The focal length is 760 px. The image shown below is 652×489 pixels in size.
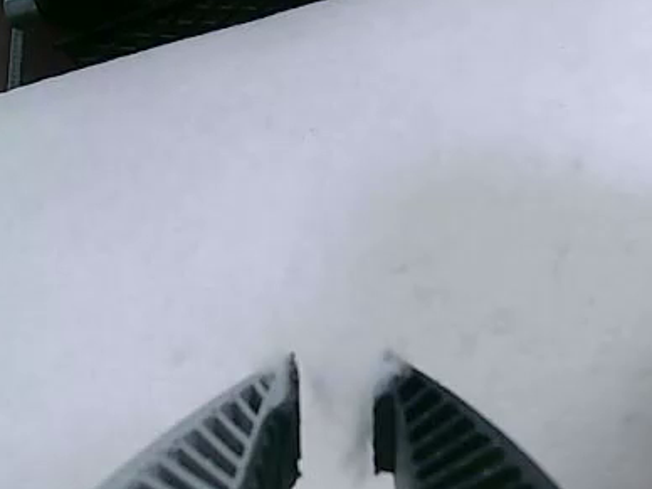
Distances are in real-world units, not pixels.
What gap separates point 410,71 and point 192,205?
0.118 meters

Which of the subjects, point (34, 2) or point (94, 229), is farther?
point (34, 2)

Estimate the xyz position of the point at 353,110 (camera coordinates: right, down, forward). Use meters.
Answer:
(0.013, -0.061, 0.342)

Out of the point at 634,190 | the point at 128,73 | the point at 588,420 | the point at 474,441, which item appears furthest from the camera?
the point at 128,73

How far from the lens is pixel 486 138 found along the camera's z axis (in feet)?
1.037

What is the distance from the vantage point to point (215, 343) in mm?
284

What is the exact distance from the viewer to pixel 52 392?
0.286m

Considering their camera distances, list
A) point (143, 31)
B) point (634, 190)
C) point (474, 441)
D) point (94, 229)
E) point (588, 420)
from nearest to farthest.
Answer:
point (474, 441), point (588, 420), point (634, 190), point (94, 229), point (143, 31)

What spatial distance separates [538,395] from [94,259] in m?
0.188

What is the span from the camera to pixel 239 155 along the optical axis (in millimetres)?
340

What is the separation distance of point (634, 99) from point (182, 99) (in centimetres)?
20.6

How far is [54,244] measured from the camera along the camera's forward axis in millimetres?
332

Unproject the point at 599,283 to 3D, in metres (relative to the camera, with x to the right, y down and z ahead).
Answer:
(0.096, 0.014, 0.266)

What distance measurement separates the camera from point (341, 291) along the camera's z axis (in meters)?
0.286

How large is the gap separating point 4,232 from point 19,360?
2.79 inches

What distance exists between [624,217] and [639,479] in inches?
3.89

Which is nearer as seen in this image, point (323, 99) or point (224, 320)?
point (224, 320)

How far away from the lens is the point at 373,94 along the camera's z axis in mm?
345

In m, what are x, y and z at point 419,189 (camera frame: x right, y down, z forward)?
(0.038, -0.023, 0.308)

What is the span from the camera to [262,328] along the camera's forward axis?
0.283m

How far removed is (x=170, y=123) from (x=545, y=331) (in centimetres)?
20.2

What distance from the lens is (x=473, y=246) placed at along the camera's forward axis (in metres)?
0.286

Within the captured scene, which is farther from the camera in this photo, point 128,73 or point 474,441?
point 128,73
